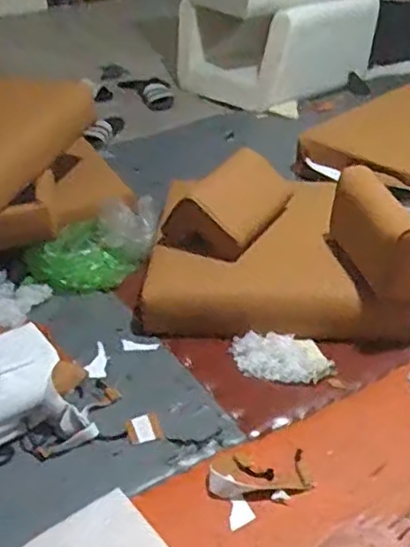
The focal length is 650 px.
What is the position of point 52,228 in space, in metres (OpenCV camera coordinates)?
(-0.355, -0.103, 1.508)

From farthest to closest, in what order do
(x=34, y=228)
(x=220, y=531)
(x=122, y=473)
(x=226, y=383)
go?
(x=34, y=228)
(x=226, y=383)
(x=122, y=473)
(x=220, y=531)

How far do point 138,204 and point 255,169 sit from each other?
1.022ft

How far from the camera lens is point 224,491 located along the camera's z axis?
1021 mm

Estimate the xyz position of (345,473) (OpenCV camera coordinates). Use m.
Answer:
(0.234, 0.330, 1.062)

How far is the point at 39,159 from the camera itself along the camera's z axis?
1646mm

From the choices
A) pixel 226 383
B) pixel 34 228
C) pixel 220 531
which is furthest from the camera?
pixel 34 228

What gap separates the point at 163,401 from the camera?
1.19 m

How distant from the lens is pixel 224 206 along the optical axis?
1443 millimetres

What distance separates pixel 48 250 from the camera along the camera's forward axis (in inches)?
60.88

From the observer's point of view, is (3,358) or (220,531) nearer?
(220,531)

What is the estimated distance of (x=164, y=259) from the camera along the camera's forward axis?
1.40 meters

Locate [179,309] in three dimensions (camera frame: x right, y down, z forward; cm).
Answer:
(-5.5, 7.8, 139.7)

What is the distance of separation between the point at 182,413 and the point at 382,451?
355 mm

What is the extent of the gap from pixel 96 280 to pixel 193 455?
540 millimetres

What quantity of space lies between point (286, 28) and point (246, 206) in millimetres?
1199

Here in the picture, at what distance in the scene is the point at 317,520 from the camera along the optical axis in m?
0.99

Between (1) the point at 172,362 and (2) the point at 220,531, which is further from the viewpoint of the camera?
(1) the point at 172,362

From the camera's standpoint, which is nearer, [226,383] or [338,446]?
[338,446]

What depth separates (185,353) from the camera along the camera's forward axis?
132.6 centimetres

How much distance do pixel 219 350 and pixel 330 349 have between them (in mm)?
227

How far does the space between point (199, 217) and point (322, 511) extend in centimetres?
66.7

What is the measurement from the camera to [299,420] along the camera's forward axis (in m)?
1.16
